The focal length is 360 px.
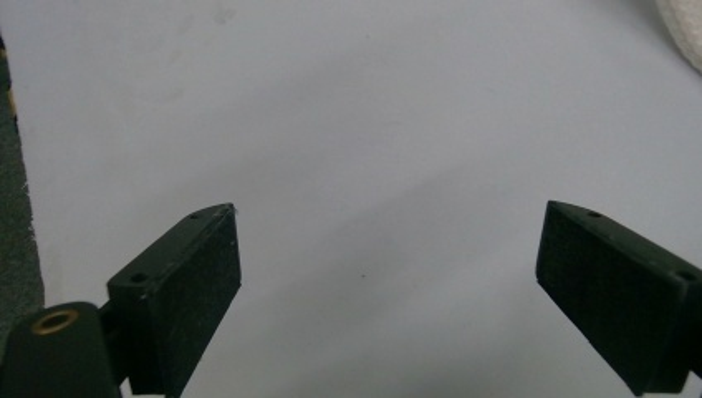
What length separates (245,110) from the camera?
7.29 inches

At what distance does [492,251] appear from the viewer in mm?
153

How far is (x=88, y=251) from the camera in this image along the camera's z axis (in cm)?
16.9

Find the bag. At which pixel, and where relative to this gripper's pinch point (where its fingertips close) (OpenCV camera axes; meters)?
(682, 25), offset (0.147, -0.089, 0.055)

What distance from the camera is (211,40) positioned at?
201 mm

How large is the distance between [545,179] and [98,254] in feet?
0.69

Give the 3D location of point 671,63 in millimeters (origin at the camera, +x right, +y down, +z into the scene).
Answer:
(153, -65, 170)

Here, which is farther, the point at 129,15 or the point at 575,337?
the point at 129,15

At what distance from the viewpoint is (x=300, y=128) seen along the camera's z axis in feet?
0.59

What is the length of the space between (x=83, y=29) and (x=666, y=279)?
0.29 meters

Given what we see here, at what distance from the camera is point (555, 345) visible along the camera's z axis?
14.0 centimetres

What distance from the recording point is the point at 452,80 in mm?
180

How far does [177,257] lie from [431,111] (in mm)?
139

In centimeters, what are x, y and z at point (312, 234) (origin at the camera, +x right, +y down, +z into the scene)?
(-1.8, 1.6, 16.3)

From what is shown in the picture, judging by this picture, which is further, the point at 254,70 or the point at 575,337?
the point at 254,70

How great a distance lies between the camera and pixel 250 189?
0.17 meters

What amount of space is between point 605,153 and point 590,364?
9.1 cm
